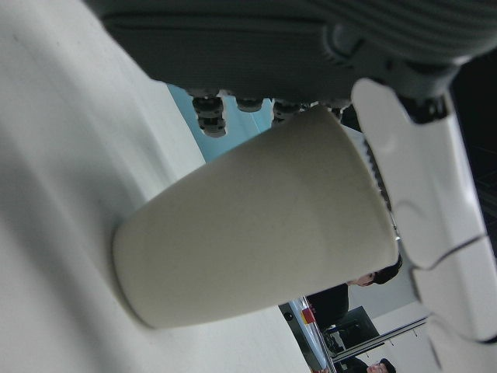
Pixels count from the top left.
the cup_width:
5.0 cm
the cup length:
8.5 cm
